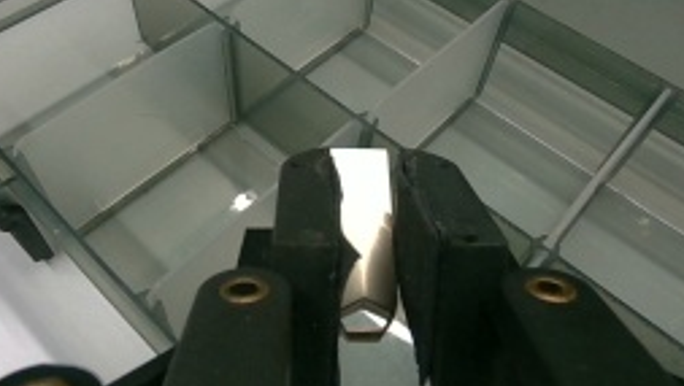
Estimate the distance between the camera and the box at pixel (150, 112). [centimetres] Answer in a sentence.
From the lens, the box at pixel (150, 112) is about 14.9 centimetres away.

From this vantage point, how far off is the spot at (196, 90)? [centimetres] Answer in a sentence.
The distance between the lens and the spot at (196, 90) is 15.9 centimetres.

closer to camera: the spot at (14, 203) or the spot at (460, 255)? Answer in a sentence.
Between the spot at (460, 255) and the spot at (14, 203), the nearer to the camera turns out to be the spot at (460, 255).

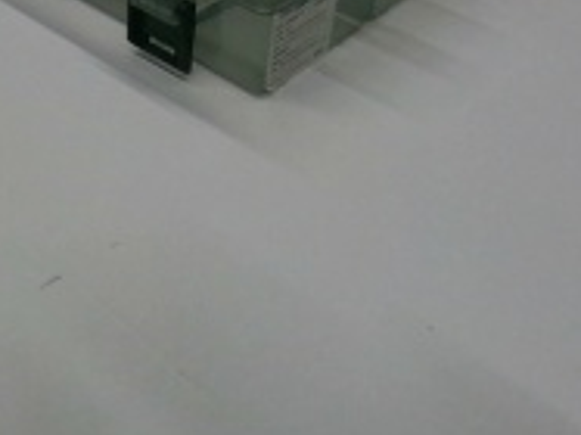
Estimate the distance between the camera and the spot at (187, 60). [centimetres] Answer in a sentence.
From the lens, the spot at (187, 60) is about 22.0 centimetres away.

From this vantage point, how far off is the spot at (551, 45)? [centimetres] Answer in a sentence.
The distance between the lens and the spot at (551, 45) is 26.3 centimetres.

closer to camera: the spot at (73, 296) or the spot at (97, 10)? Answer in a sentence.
Between the spot at (97, 10) and the spot at (73, 296), the nearer to the camera turns out to be the spot at (73, 296).

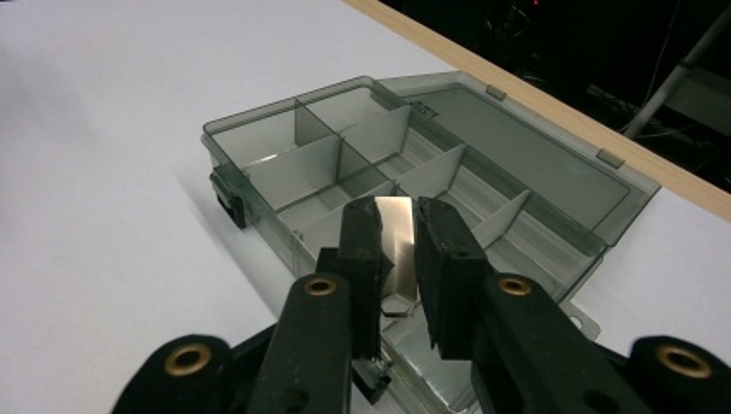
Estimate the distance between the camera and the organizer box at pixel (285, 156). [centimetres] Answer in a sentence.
From the lens, the organizer box at pixel (285, 156) is about 20.5 centimetres away.

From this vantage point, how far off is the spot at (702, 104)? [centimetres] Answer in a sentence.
The distance between the lens and the spot at (702, 104) is 118.5 centimetres.

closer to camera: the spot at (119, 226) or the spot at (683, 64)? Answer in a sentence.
Between the spot at (683, 64) and the spot at (119, 226), the nearer to the camera turns out to be the spot at (119, 226).

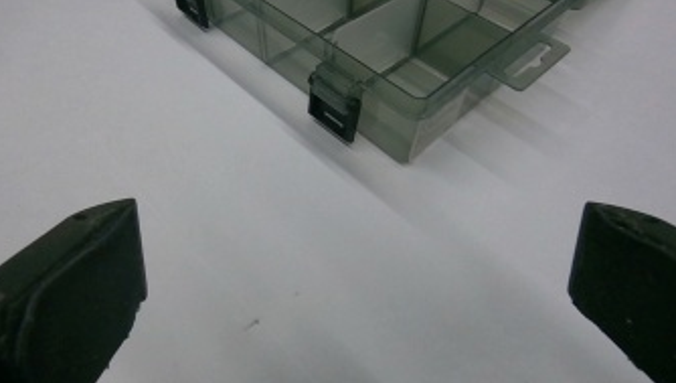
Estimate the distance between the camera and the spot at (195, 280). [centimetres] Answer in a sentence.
From the lens, the spot at (195, 280) is about 16.3 centimetres away.

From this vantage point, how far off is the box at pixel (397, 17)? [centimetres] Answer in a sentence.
The distance between the lens and the box at pixel (397, 17) is 20.7 centimetres.

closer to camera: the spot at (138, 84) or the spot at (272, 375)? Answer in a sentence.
Between the spot at (272, 375) and the spot at (138, 84), the nearer to the camera turns out to be the spot at (272, 375).

